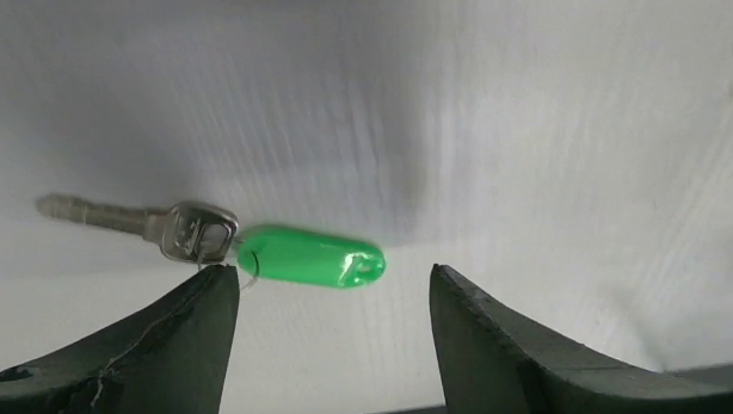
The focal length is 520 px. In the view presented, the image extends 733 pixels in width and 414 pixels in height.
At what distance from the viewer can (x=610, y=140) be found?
0.136 metres

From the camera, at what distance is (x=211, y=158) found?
12.5 cm

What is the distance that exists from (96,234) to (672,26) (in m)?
0.151

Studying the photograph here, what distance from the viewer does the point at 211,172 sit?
12.8cm

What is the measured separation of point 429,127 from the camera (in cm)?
12.6

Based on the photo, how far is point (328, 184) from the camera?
0.137m

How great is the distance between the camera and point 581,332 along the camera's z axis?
21.6 centimetres

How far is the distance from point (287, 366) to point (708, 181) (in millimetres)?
161

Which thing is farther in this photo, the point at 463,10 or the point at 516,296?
the point at 516,296

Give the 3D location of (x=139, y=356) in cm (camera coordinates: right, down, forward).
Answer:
(-3.5, 2.3, 7.8)

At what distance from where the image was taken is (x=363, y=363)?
21.6 cm

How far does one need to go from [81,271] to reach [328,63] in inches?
4.00

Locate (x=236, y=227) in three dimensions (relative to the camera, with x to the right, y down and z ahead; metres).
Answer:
(-0.037, 0.006, 0.144)

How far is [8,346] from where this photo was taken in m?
0.177

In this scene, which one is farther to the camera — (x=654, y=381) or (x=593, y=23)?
(x=593, y=23)

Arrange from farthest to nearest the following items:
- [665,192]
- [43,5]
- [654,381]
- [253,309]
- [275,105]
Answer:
1. [253,309]
2. [665,192]
3. [275,105]
4. [43,5]
5. [654,381]

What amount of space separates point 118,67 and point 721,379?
29.8 cm
